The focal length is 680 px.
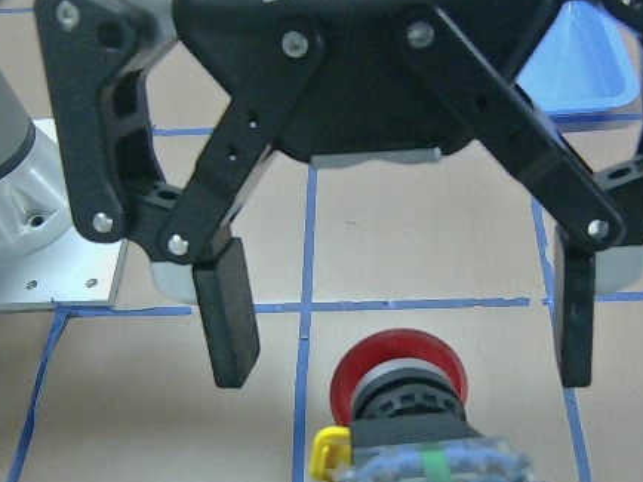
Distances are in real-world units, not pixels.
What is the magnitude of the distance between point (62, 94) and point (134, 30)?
2.3 cm

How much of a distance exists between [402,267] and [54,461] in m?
0.362

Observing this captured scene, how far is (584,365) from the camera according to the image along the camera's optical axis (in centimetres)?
17.5

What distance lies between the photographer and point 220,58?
0.499ft

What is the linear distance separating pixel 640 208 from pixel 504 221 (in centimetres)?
56.1

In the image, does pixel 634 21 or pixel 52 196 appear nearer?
pixel 634 21

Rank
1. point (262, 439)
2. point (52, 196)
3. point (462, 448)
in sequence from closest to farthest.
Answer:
1. point (462, 448)
2. point (262, 439)
3. point (52, 196)

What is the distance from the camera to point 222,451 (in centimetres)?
59.7

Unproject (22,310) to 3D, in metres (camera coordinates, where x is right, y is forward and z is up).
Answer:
(-0.296, 0.710, -0.070)

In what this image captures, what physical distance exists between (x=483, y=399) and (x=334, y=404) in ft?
1.443

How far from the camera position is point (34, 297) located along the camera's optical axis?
0.710 meters

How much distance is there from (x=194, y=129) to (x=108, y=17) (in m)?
0.690

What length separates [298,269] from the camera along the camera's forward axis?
2.292ft

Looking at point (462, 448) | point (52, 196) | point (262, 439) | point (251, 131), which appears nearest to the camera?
point (462, 448)

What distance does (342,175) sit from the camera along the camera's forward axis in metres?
0.765

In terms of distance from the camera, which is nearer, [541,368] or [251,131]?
[251,131]

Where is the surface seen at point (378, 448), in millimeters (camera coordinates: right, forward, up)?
(12, 140, -43)

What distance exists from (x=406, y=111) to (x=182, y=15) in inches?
2.02

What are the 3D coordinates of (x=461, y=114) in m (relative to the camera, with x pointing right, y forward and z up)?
(0.030, 0.146, 0.027)

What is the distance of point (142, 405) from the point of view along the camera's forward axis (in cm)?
63.4

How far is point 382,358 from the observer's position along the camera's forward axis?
186 millimetres

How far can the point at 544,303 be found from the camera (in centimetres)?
64.2

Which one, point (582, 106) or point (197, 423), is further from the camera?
point (582, 106)
